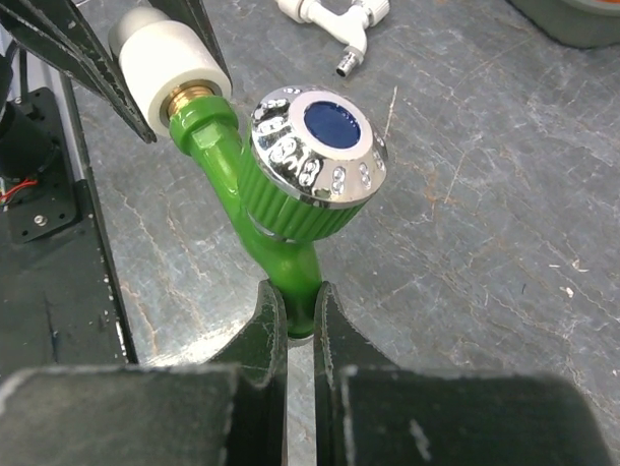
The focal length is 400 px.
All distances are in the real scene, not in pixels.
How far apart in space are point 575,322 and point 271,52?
1.327 feet

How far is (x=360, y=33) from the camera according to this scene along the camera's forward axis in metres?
0.42

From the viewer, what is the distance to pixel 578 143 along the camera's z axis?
1.199ft

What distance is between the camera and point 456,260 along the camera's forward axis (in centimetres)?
33.8

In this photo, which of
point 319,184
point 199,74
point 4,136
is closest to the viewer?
point 319,184

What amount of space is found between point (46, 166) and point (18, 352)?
0.19 meters

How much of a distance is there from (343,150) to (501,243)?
0.29m

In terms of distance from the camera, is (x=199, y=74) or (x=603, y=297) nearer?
(x=199, y=74)

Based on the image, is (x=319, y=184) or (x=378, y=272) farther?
(x=378, y=272)

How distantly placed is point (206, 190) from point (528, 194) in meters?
0.30

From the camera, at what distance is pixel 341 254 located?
35.4cm

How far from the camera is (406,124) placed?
1.305 ft

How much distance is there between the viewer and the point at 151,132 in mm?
179

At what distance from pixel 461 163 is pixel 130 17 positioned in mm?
304

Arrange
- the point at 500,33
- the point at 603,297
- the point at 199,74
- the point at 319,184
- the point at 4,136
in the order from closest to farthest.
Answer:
the point at 319,184 < the point at 199,74 < the point at 603,297 < the point at 4,136 < the point at 500,33

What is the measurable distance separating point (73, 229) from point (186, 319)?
160 millimetres

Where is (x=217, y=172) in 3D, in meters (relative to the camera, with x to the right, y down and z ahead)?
(-0.034, -0.022, 0.146)

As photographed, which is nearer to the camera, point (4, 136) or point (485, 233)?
point (485, 233)

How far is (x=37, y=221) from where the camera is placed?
0.40 meters

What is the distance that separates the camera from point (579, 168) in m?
0.36

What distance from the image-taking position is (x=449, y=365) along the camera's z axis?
30.7cm

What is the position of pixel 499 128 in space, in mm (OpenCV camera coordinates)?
(183, -101, 382)

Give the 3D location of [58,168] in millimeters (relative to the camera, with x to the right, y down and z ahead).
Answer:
(-267, -69, 419)
